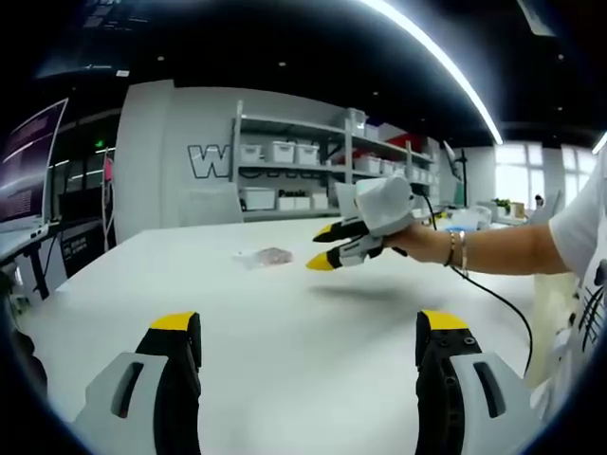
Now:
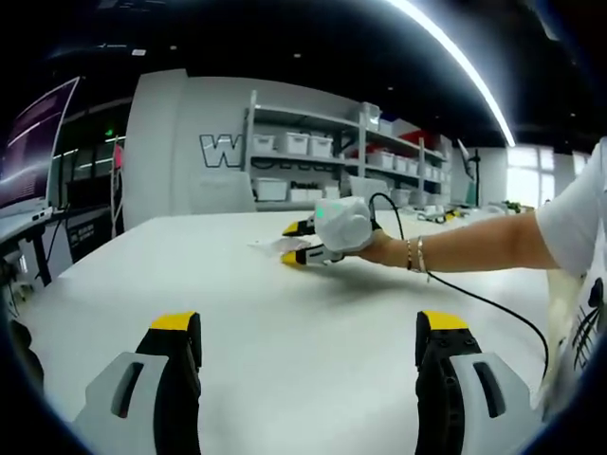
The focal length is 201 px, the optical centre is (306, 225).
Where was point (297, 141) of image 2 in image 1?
[283, 150]
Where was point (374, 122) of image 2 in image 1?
[360, 128]
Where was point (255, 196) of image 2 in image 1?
[243, 206]
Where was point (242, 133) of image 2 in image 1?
[229, 143]
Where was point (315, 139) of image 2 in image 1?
[301, 147]
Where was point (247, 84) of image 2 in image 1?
[233, 94]
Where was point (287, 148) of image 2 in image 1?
[274, 157]
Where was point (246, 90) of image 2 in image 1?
[232, 100]
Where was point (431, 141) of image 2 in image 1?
[417, 144]
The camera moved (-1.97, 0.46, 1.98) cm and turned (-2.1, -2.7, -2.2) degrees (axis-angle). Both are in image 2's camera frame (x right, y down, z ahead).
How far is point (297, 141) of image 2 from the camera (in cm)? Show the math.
In image 1: (283, 150)
Lens distortion: small
Corrected for the turn = (283, 150) rotated by (2.1, 2.7, 2.2) degrees = (295, 141)
Shift in x = 295 − 297 = -2 px, too small to triangulate
Estimated depth ≈ 219.5 cm
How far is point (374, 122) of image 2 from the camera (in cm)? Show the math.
In image 1: (360, 128)
Lens distortion: too large to triangulate
Estimated depth ≈ 266.7 cm
